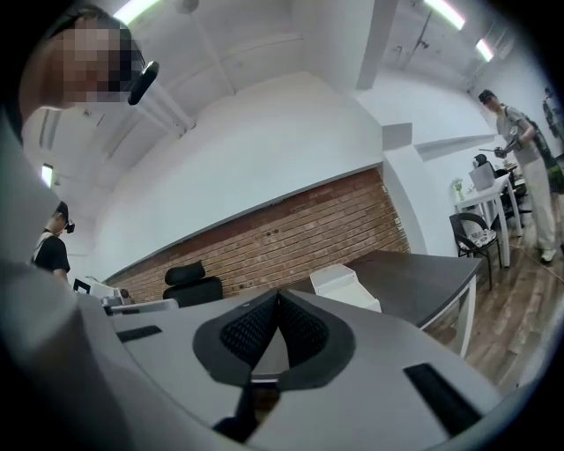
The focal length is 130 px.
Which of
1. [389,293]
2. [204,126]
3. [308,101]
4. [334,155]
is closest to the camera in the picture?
[389,293]

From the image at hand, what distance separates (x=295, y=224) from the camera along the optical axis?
3.624 ft

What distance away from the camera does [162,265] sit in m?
1.29

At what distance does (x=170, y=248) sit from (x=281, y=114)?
6.343 ft

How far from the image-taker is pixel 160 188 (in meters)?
1.27

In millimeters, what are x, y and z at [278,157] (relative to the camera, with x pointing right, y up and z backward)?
(-12, 564, -1061)

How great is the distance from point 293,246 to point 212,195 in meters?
0.83

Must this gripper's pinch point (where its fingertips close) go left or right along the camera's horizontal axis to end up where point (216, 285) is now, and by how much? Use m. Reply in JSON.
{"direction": "left", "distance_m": 0.491}

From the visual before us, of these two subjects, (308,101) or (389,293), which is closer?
(389,293)

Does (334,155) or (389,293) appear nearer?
(389,293)

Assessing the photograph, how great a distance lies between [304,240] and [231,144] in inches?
45.60

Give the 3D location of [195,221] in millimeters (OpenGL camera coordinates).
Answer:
(-785, 19, -1109)

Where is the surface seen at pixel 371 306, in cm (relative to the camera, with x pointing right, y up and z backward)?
(26.8, -24.6, -30.8)

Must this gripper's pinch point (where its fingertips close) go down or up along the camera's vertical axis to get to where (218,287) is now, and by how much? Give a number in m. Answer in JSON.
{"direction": "down", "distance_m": 0.445}

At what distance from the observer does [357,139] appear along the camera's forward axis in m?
0.97

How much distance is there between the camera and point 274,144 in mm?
1088

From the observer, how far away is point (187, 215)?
113.4 centimetres

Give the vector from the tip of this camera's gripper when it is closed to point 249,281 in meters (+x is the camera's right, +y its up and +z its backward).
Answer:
(-0.260, -0.457, -0.993)

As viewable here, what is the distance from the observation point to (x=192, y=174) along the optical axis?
47.02 inches

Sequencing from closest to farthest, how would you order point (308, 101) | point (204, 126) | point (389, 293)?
point (389, 293) → point (308, 101) → point (204, 126)

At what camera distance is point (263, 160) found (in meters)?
1.08

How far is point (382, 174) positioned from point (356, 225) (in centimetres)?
54.9

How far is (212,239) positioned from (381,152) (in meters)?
1.73

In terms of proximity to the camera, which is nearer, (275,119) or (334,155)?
(334,155)

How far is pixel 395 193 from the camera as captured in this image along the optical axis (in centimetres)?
92.6

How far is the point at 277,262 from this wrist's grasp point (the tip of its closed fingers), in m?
1.02

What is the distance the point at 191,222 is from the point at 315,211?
1.12 metres
